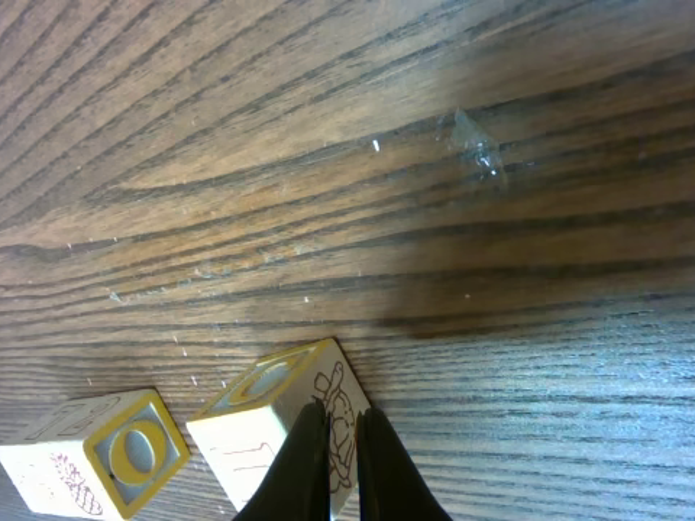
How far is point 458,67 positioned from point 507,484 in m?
0.097

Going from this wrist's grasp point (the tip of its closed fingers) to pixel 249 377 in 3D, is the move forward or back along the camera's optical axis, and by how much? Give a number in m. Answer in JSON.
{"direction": "forward", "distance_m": 0.026}

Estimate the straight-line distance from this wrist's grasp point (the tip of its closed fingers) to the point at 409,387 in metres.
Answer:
0.026

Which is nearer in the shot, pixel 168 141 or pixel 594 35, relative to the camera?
pixel 594 35

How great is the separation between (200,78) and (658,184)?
9.8 cm

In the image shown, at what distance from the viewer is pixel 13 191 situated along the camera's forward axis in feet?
0.529

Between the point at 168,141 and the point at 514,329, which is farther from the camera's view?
the point at 168,141

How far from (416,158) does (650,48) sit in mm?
43

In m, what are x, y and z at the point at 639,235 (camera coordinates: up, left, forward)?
(0.005, -0.052, 0.082)

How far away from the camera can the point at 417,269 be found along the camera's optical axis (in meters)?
0.104

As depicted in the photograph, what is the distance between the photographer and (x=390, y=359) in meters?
0.116

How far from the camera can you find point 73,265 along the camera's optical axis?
0.528ft

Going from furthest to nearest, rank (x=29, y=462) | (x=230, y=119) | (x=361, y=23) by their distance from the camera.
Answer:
(x=29, y=462) > (x=230, y=119) > (x=361, y=23)

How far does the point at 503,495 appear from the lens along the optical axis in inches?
4.57

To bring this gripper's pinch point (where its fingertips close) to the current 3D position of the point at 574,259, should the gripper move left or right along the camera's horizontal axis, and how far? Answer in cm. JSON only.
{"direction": "right", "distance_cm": 4.2}

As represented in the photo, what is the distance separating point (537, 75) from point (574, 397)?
65 millimetres

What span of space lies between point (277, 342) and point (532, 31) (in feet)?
0.314

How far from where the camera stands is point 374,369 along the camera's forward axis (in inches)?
4.69

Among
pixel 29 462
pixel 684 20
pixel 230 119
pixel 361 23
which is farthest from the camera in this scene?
pixel 29 462

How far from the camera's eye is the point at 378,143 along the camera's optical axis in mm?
97

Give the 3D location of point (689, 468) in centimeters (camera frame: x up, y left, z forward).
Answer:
(-4.2, -6.9, 9.3)

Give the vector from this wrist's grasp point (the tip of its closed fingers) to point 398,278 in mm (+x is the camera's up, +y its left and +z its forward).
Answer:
(30, -10, 12)

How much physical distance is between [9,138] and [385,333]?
0.447 feet

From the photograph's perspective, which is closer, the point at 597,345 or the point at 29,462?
the point at 597,345

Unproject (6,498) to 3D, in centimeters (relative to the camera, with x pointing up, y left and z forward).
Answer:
(-13.8, 19.7, 27.3)

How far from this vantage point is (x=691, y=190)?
0.250 feet

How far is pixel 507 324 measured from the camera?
9.9 centimetres
